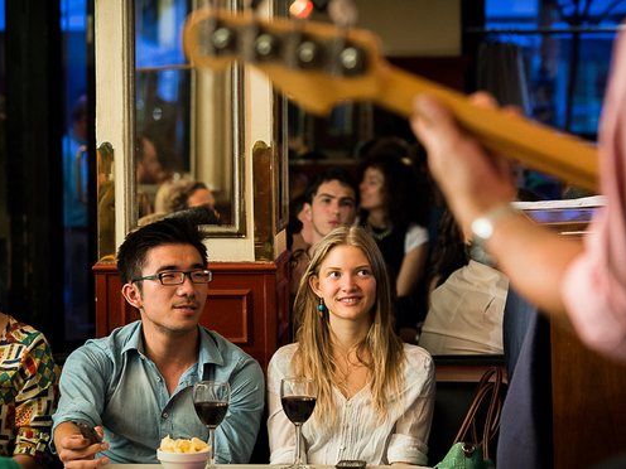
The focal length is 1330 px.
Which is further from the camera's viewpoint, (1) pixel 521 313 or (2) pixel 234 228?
(2) pixel 234 228

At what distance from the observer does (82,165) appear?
21.6 feet

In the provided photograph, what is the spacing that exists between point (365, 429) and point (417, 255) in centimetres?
262

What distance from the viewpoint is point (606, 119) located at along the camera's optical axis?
129cm

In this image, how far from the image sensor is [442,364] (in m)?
4.24

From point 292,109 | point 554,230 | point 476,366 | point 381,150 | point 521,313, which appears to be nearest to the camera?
point 554,230

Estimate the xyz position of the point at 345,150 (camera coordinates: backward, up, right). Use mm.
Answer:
(-9690, 612, 235)

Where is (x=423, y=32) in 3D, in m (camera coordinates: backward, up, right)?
(-9.35, 1.42, 0.78)

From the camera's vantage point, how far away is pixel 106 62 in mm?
4663

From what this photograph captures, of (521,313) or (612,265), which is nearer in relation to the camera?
(612,265)

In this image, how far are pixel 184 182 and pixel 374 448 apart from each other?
2.99 meters

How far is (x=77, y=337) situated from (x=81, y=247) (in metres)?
0.44

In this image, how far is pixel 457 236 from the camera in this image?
542cm

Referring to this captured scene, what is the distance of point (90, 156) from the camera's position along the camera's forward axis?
6527mm

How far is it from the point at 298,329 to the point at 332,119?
5.78 m

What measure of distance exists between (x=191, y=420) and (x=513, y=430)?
1065 millimetres

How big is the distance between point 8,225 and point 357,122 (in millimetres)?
3819

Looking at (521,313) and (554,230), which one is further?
(521,313)

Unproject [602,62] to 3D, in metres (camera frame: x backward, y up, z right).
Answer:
(-9.72, 1.26, 2.11)

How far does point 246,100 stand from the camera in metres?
4.74

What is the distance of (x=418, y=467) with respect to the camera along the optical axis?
3.31 meters

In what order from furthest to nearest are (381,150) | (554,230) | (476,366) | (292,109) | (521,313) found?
(292,109) > (381,150) > (476,366) > (521,313) > (554,230)

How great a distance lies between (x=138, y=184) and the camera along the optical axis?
15.9 feet
